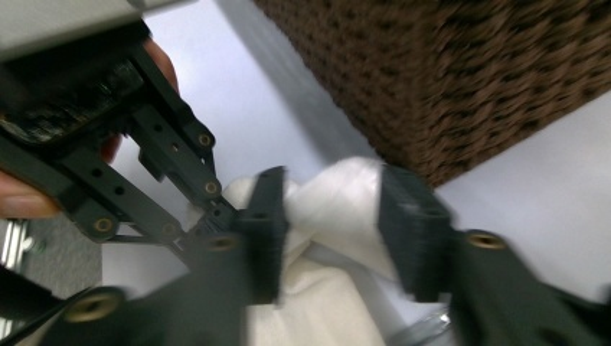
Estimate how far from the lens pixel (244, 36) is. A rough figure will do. The camera is separated from pixel (244, 36) by 30 cm.
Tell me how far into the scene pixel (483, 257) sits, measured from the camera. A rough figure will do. In this image, the depth of pixel (483, 257) is roughly 6 cm.
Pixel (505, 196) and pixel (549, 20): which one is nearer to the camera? Of the two, pixel (505, 196) and pixel (549, 20), the one nearest the camera is pixel (549, 20).
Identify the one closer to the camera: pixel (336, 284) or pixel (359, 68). Of the two, pixel (336, 284) and pixel (359, 68), the one nearest the camera is pixel (336, 284).
